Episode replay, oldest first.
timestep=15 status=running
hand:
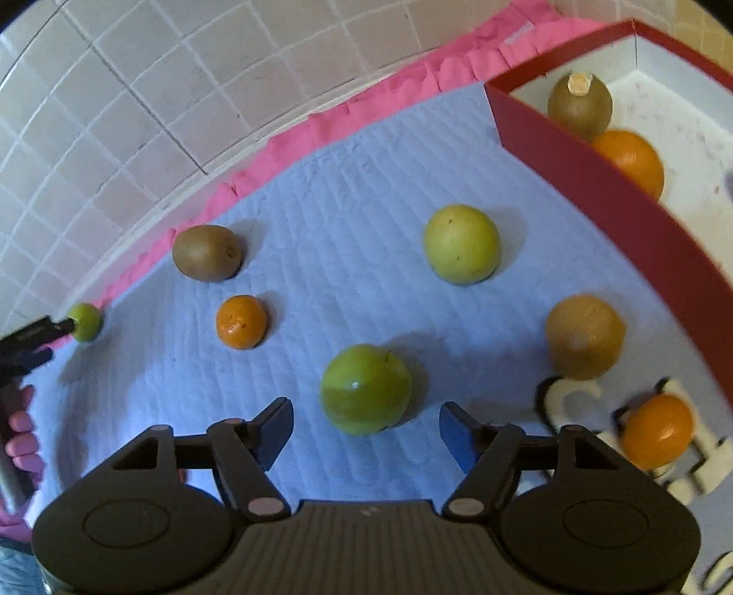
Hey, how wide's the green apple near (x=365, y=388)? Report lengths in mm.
To fit around the green apple near (x=365, y=388), the fingers should spread 46 millimetres.

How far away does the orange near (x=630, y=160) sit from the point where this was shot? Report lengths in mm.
From where the picture was taken, the orange near (x=630, y=160) is about 141 millimetres away.

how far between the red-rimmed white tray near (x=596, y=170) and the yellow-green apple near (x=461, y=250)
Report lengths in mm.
Straight-line distance, the red-rimmed white tray near (x=596, y=170) to the yellow-green apple near (x=461, y=250): 96 millimetres.

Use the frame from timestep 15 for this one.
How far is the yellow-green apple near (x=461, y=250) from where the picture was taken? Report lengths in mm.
The camera sees the yellow-green apple near (x=461, y=250) at a depth of 179 millimetres.

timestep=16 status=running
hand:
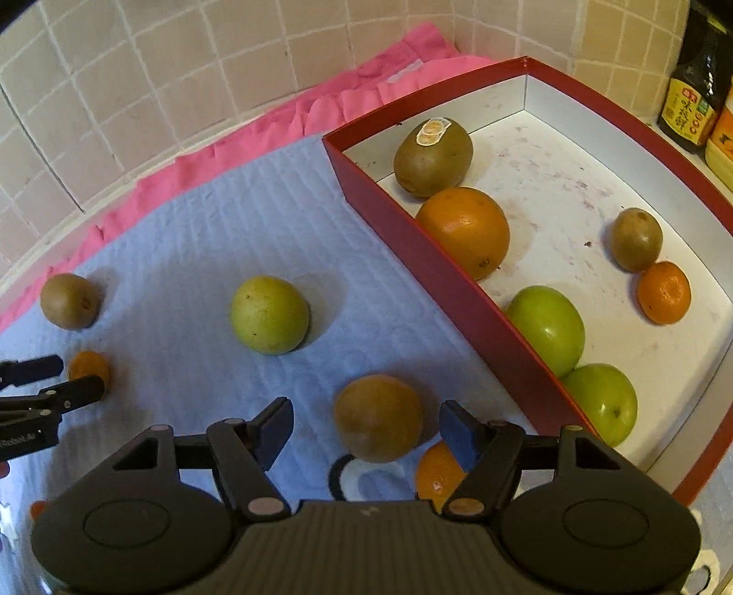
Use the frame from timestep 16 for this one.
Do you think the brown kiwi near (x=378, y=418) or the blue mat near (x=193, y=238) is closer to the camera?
From the camera's viewpoint, the closer of the brown kiwi near (x=378, y=418) and the blue mat near (x=193, y=238) is the brown kiwi.

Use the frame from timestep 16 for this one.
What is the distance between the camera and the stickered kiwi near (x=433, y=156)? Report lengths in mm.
The stickered kiwi near (x=433, y=156) sits 210 millimetres from the camera.

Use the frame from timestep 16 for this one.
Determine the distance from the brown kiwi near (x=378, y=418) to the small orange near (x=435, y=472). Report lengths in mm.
The distance separating the brown kiwi near (x=378, y=418) and the small orange near (x=435, y=472) is roughly 36 millimetres.

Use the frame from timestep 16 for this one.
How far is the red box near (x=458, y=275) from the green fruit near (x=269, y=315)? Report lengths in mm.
The segment joining the red box near (x=458, y=275) and the green fruit near (x=269, y=315) has a length of 99 millimetres.

